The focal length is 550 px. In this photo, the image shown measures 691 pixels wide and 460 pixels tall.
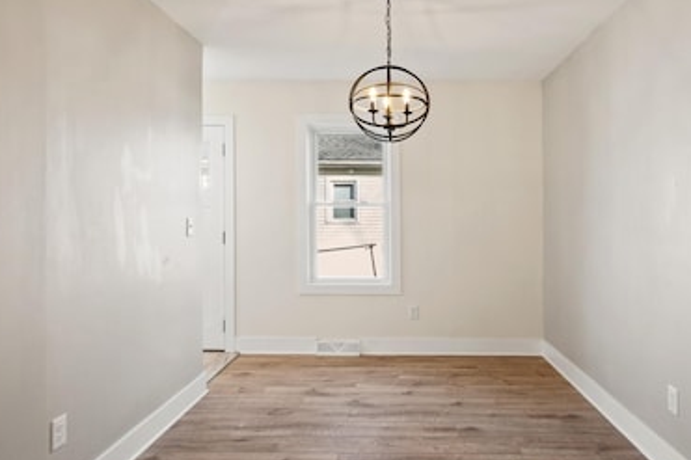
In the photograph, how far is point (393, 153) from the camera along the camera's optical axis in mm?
5110

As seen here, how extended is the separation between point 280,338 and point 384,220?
57.3 inches

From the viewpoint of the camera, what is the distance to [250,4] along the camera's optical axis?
326 cm

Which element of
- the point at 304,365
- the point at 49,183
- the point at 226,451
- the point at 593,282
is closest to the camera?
the point at 49,183

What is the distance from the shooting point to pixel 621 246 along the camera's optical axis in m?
3.19

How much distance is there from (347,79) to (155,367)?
2955 mm

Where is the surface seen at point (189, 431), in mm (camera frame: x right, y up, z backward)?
(-909, -1185, -3356)

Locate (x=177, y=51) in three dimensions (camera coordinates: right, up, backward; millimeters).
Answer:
(-1059, 1147, -3628)

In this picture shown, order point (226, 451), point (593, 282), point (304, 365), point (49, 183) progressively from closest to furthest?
1. point (49, 183)
2. point (226, 451)
3. point (593, 282)
4. point (304, 365)

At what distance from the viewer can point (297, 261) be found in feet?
17.0

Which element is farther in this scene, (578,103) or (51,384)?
(578,103)

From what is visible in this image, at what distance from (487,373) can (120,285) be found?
2882 mm

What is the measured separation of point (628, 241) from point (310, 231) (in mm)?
2880

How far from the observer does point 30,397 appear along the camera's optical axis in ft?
7.36

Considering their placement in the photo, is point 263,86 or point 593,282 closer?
point 593,282

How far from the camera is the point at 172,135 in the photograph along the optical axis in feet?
11.6

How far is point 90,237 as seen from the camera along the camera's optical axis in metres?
2.64

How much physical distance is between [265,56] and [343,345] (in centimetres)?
259

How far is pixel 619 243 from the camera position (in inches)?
127

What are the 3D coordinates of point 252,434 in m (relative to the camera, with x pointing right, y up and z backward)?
(-0.53, -1.19, -3.27)

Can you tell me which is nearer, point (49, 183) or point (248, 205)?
point (49, 183)

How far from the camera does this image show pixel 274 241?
5204 mm

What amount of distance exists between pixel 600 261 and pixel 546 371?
4.27ft
